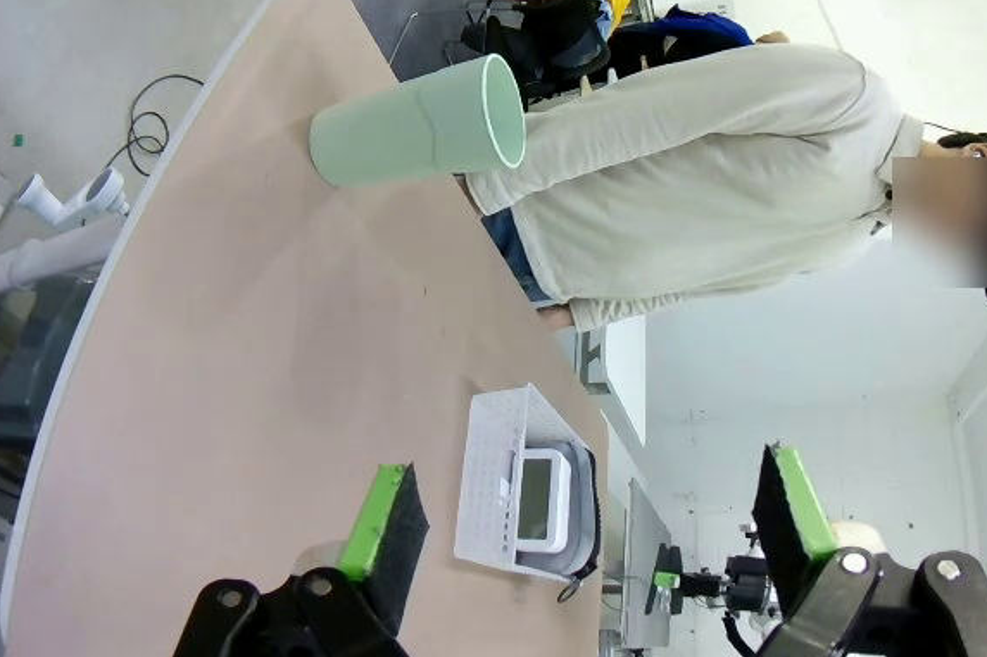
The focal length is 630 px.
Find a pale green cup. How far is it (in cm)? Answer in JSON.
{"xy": [451, 119], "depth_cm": 42.5}
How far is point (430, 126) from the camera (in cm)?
43.2
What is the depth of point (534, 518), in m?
0.767
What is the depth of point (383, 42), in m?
2.116
